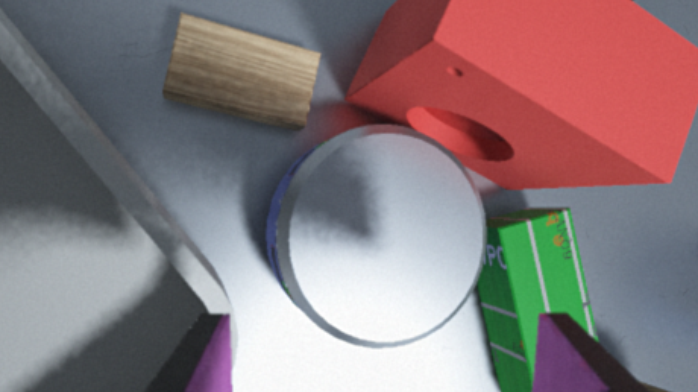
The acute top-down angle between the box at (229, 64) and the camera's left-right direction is 11°.
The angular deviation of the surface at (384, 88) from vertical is 0°.
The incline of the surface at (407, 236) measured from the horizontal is 0°.
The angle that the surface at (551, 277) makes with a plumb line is 90°.
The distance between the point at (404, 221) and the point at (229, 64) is 3.5 inches.
